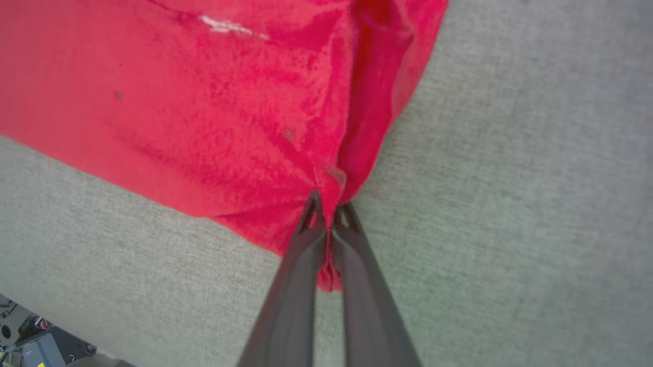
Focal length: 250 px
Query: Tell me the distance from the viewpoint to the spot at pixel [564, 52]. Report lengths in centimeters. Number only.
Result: 8
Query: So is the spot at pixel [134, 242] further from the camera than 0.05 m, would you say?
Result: yes
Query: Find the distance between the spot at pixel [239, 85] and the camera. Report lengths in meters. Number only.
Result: 0.10
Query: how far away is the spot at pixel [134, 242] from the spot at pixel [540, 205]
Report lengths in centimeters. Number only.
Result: 17
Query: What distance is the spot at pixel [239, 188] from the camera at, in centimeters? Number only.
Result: 10
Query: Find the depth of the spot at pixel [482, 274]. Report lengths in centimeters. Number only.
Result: 9
